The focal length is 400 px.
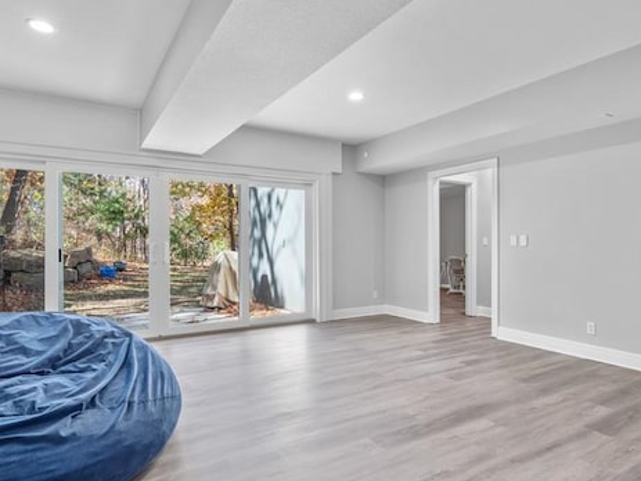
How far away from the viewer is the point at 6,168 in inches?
161

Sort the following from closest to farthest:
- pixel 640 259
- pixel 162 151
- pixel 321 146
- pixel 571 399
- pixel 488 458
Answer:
pixel 488 458
pixel 571 399
pixel 640 259
pixel 162 151
pixel 321 146

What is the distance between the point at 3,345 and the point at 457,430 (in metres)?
2.91

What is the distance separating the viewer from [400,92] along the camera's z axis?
13.3 ft

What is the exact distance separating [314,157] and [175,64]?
123 inches

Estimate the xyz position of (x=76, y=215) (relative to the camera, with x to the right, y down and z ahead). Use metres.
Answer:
(-2.75, -0.28, 4.42)

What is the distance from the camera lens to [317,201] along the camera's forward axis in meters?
6.05

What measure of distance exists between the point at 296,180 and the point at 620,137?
3.82m

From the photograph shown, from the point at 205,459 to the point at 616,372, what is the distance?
3627 millimetres

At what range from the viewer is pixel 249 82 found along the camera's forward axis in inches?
113

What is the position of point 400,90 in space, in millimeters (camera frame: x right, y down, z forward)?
(791, -1485, 4014)

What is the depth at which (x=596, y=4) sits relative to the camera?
8.54 feet

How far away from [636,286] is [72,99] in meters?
5.93

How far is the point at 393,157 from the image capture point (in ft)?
18.5

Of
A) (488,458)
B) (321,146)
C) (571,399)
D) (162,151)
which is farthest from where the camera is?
(321,146)

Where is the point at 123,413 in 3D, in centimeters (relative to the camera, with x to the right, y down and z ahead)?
(-96, 85, 191)

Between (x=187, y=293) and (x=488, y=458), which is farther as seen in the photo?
(x=187, y=293)

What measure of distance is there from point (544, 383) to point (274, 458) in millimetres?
2419

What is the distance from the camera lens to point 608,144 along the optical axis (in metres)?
3.97

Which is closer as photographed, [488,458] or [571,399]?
[488,458]

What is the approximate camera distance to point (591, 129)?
4.10 m

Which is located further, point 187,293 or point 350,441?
point 187,293

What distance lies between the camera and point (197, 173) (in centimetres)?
516
